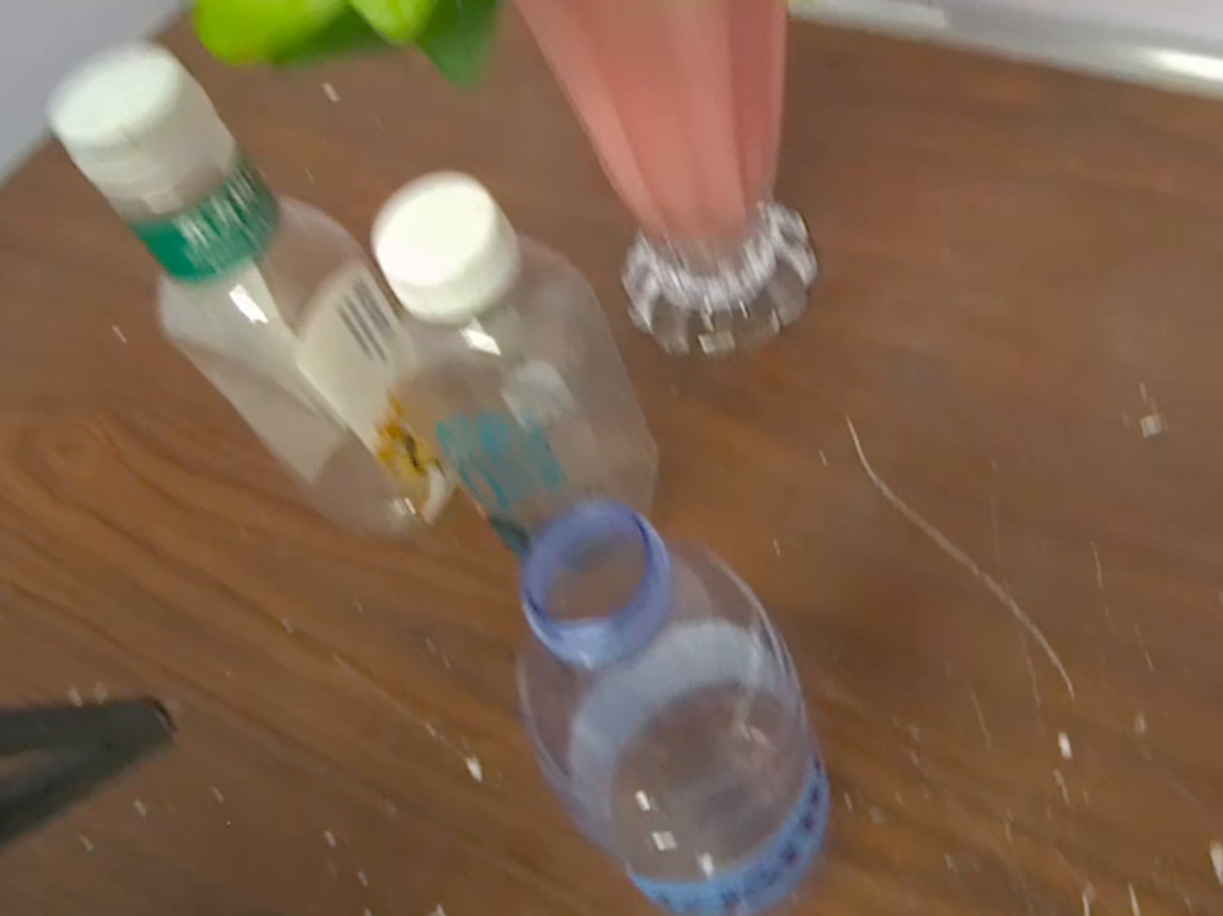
(1) From this photo, how wide is the blue cap at pixel (x=599, y=640)?
1) 3cm
2) 1cm
3) 2cm
Solution: 1)
(2) depth of the blue cap at pixel (x=599, y=640)
1) 47cm
2) 192cm
3) 23cm
4) 95cm
Solution: 3)
(3) How far is it from the blue cap at pixel (x=599, y=640) over to the pink flower vase at pixel (x=663, y=52)?
1) 10cm
2) 20cm
Solution: 2)
(4) camera to the pink flower vase at pixel (x=663, y=52) distance pls
1) 17cm
2) 36cm
Solution: 2)
